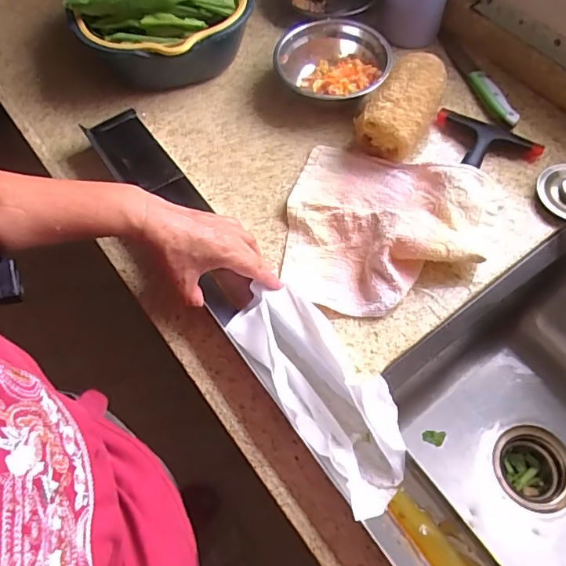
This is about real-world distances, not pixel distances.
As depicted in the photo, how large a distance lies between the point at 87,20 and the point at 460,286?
559 mm

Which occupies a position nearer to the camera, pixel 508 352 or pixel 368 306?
pixel 368 306

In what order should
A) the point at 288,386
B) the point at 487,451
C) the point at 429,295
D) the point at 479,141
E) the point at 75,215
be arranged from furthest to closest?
the point at 487,451 → the point at 479,141 → the point at 429,295 → the point at 288,386 → the point at 75,215

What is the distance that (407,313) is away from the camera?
0.522 m

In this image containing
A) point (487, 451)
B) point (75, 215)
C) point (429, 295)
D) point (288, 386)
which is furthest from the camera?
point (487, 451)

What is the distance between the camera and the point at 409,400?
0.673 meters

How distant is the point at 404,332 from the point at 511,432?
305 millimetres

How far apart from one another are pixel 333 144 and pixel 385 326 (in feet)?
0.849

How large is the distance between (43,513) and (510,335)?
2.199 feet

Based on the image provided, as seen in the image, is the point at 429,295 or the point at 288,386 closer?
the point at 288,386

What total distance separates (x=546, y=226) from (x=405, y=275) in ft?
0.595

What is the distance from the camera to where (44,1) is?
79.3 centimetres

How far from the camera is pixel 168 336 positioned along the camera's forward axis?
0.511 meters

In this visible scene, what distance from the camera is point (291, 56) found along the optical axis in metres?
0.677

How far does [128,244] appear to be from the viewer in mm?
566

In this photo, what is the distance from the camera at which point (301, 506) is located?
44.0 centimetres

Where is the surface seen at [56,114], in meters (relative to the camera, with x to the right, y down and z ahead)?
(-0.311, -0.230, 0.677)

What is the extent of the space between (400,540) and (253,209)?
0.378m

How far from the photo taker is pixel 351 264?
55.4 centimetres

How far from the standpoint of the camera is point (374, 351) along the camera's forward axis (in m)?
0.506

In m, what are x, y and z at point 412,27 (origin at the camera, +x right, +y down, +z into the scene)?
(0.191, -0.378, 0.729)

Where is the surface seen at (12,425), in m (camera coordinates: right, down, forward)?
(-0.109, 0.057, 0.198)

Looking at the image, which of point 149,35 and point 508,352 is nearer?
point 149,35
